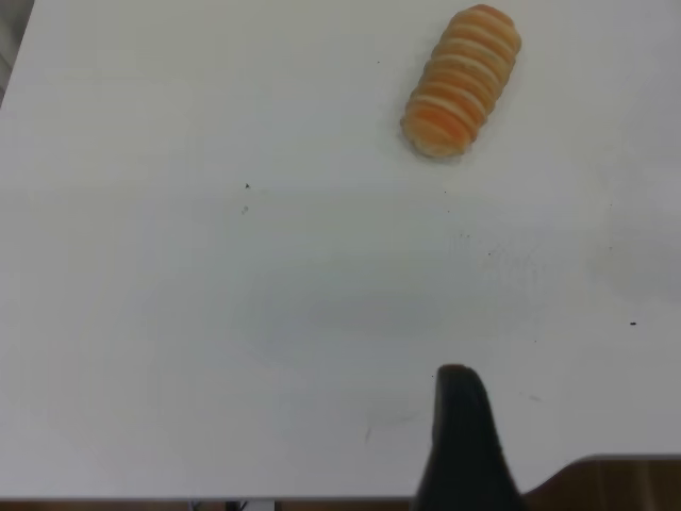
Question: How far off is pixel (86, 131) from whoever took this picture?
Answer: 53.3 centimeters

Question: How far off is pixel (128, 264) from whoever took this picture?
Answer: 48.0 centimeters

Question: What's the range from the camera to pixel (94, 244)?
Answer: 48.8 centimeters

Question: Say whether pixel (287, 494) sits closer to the lens than pixel (197, 155) does.
Answer: Yes

Question: Work out how far pixel (188, 182) is from the camera's viewpoint.
Answer: 51.0 centimeters

Question: What is the depth value of pixel (521, 401)?
Answer: 43.1 centimeters

Question: In the actual world, pixel (128, 264) is how far from pixel (188, 182)?
Answer: 8.0 centimeters

Question: Judging from the image, how far is pixel (287, 494) from pixel (86, 131)?
Answer: 33.0 centimeters

